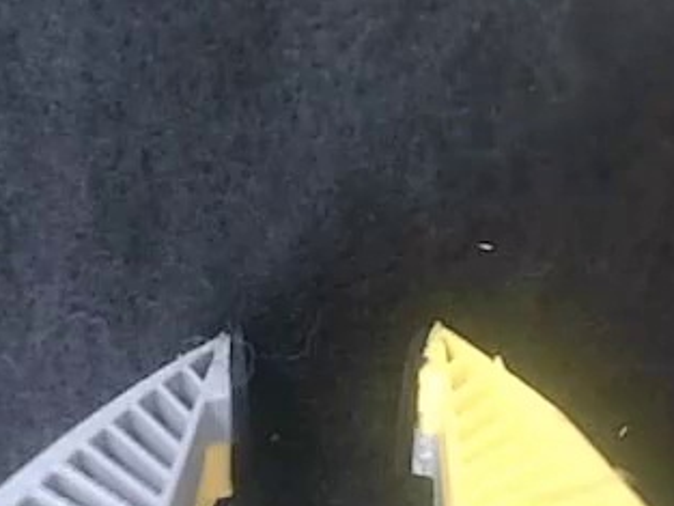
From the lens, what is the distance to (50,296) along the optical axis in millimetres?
102

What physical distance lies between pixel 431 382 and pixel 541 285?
0.049ft

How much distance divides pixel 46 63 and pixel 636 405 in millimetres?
69

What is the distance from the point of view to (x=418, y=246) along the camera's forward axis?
0.098 m

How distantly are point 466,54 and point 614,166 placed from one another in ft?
0.060

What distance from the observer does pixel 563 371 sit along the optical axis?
0.100 m

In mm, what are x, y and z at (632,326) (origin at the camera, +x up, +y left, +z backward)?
(-7, -30, -99)

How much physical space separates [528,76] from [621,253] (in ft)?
0.066

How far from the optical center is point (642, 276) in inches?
3.84

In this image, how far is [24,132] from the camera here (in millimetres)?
98

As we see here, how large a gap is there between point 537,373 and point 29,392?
5.4 cm

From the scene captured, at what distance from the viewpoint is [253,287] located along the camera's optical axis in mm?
100

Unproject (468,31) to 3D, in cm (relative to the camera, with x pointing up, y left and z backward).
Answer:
(2.1, -1.3, -9.3)

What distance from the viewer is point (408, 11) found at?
0.306 ft

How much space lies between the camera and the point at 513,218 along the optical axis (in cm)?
9.7

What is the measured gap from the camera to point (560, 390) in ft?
0.332

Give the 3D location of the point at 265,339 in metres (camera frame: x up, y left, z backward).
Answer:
(-0.009, 0.007, -0.102)
